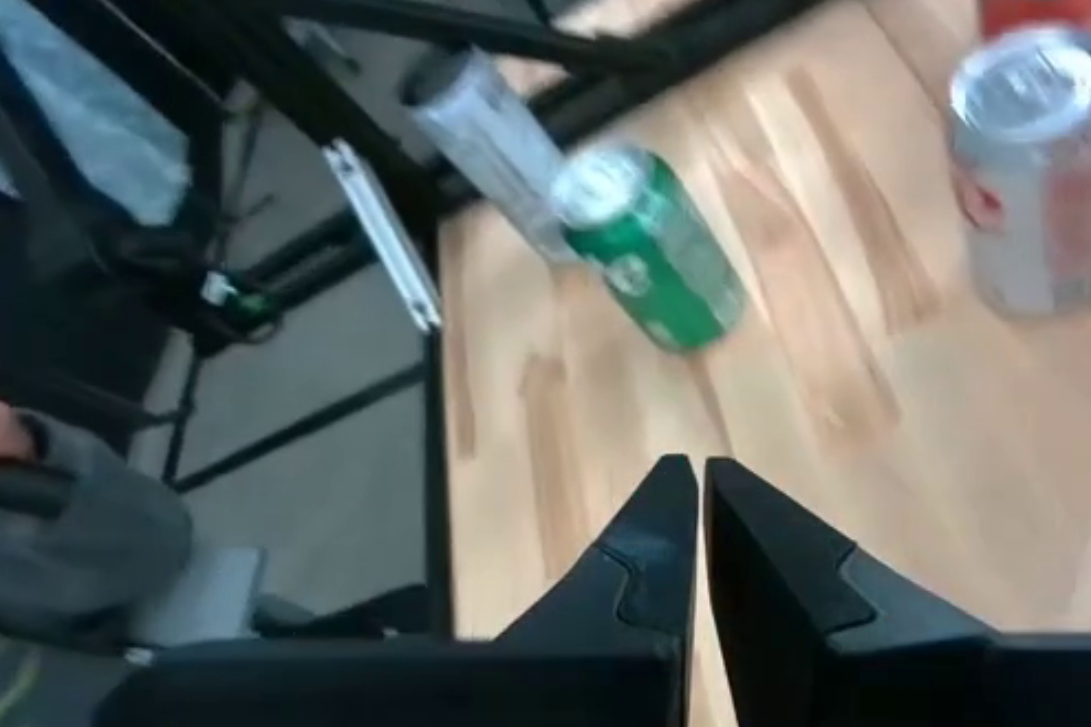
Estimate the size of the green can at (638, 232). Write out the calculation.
Actual size ≈ 12.8 cm
Edges: (581, 155), (718, 338)
Size in the image = sqrt((718 - 581)^2 + (338 - 155)^2) = 229 px
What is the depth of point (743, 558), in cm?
7.9
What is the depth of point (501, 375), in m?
0.49
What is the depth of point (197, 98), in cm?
296.7
